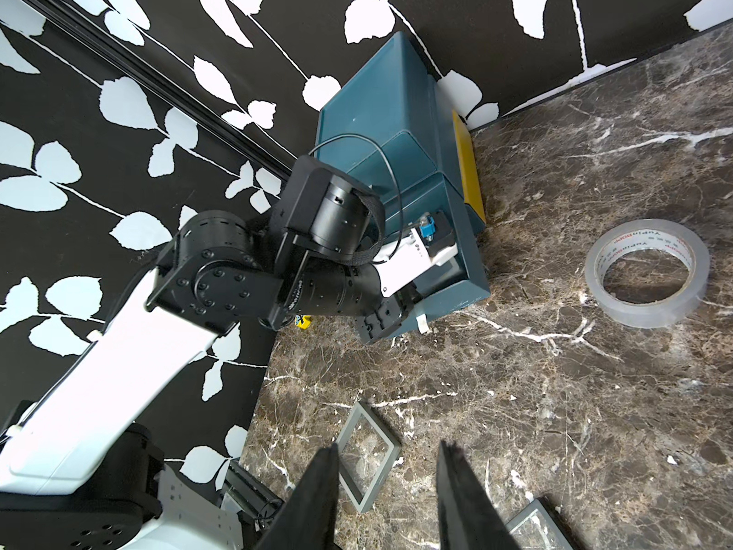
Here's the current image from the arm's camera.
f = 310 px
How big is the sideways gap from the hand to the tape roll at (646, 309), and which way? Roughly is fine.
right by 25 centimetres

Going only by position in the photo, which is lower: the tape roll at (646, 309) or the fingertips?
the fingertips

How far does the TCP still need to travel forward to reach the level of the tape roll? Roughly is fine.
20 centimetres

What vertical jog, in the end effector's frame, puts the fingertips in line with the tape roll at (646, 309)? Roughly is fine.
down by 7 centimetres

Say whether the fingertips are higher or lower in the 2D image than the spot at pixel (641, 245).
lower

